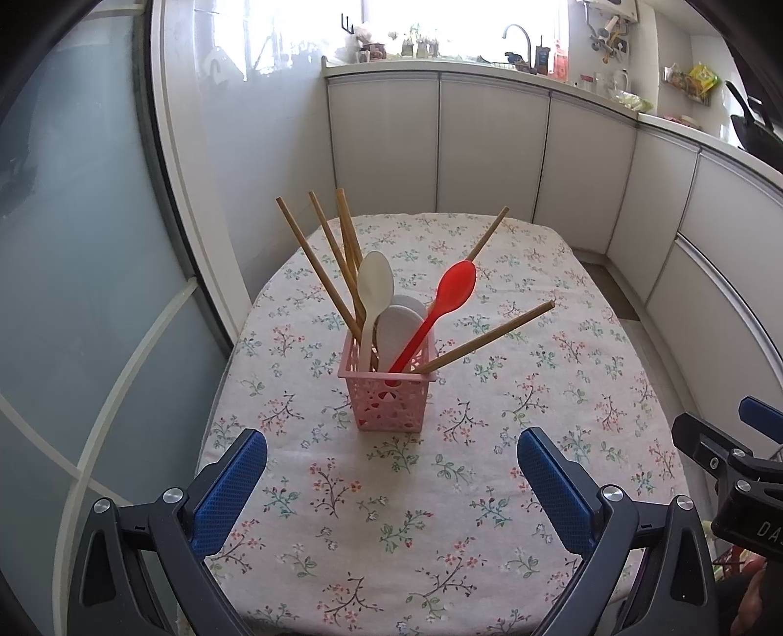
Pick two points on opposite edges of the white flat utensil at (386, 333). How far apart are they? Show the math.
True span ≈ 2.9 cm
Endpoints: (377, 327), (404, 346)
Apparent span = √((404 - 377)² + (346 - 327)²) = 33 px
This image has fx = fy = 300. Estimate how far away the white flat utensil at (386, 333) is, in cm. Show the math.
Depth = focal length × true span / apparent span = 300 × 2.9 / 33 = 26.4 cm
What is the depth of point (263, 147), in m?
0.559
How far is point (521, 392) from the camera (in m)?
0.340
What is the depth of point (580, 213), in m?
0.998
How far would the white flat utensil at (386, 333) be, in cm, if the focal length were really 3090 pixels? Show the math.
Depth = focal length × true span / apparent span = 3090 × 2.9 / 33 = 271.5 cm
